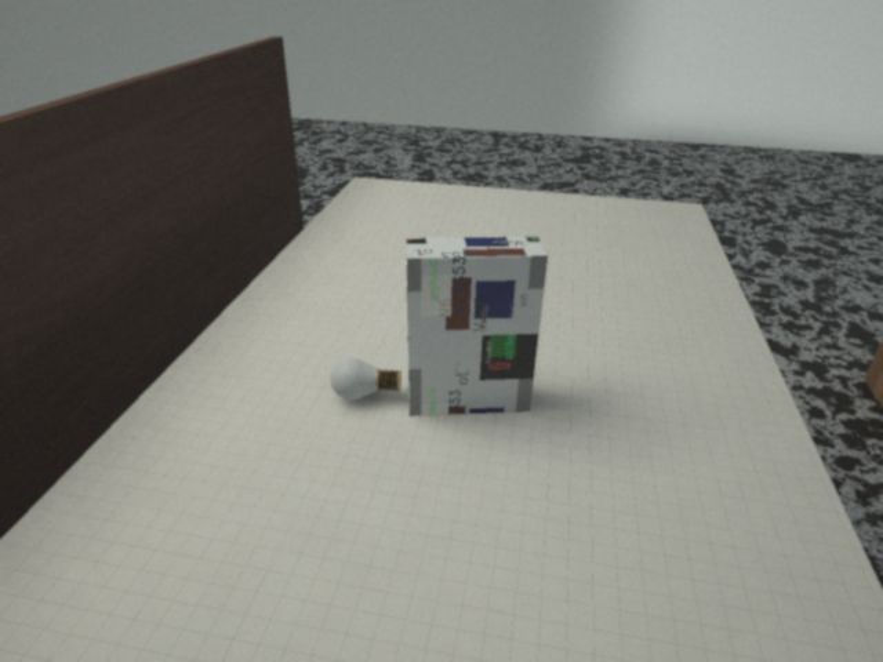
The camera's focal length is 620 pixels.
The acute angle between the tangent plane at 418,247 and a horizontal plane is 0 degrees.
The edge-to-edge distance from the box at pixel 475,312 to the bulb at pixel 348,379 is 0.7 cm.
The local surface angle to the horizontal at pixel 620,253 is 0 degrees.
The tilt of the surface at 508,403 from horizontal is 90 degrees.
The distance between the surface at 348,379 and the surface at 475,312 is 16.5 cm.
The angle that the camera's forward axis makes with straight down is 58 degrees.
